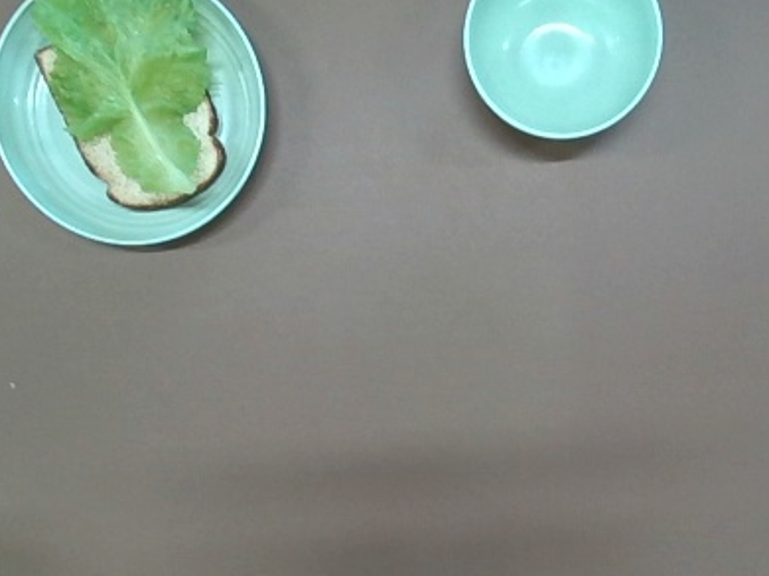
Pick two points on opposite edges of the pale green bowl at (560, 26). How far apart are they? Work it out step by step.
Actual size ≈ 13.5 cm
Opposite edges: (464, 37), (661, 37)
Apparent size = 661 - 464 = 197 px
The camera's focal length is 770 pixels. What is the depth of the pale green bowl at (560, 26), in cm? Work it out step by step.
Depth = focal length · actual size / apparent size = 770 · 13.5 / 197 = 52.8 cm
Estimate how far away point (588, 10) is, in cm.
54.7
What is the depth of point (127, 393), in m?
0.60
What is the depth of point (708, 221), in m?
0.58
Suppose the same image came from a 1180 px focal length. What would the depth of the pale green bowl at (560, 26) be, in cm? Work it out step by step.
Depth = focal length · actual size / apparent size = 1180 · 13.5 / 197 = 80.9 cm
